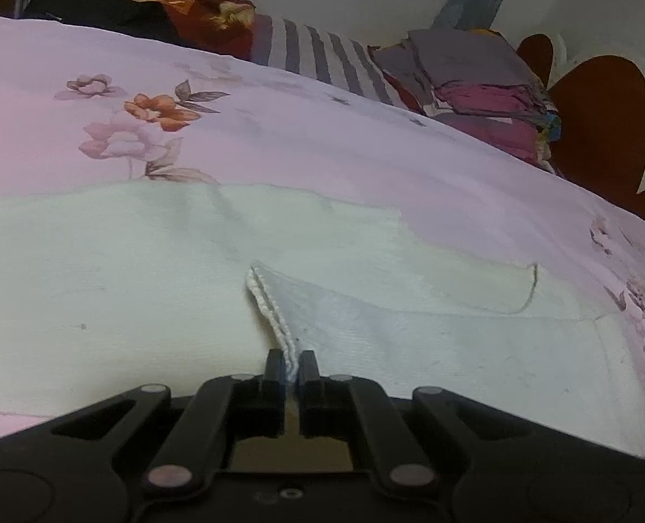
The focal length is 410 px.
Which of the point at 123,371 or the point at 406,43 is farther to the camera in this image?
the point at 406,43

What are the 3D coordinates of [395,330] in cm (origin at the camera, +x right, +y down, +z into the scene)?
(4.2, 3.9, 23.0)

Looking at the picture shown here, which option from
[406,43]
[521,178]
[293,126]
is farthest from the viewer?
[406,43]

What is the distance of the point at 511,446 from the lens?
6.7 cm

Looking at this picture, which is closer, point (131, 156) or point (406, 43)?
point (131, 156)

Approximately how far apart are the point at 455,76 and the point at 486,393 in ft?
4.334

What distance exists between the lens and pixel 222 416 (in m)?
0.084

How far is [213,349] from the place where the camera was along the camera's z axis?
18.1 centimetres

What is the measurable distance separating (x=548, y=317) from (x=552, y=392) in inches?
2.99

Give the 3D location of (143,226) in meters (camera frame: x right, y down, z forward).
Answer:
(-0.098, -0.019, 0.210)

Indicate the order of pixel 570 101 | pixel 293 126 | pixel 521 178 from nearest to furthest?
1. pixel 293 126
2. pixel 521 178
3. pixel 570 101

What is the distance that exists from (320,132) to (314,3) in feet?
4.959

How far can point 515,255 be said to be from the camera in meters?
0.344

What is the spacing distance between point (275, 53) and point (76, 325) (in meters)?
1.245

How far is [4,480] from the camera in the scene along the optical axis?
0.148 ft

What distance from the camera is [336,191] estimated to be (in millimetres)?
295

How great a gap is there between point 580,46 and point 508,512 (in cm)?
189.4

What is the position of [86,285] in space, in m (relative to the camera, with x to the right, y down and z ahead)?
(-0.113, 0.012, 0.174)

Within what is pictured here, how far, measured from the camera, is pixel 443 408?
0.296ft

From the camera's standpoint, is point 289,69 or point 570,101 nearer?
point 289,69

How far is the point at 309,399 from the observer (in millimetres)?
107

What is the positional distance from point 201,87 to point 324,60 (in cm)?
111.4

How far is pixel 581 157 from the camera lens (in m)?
1.261
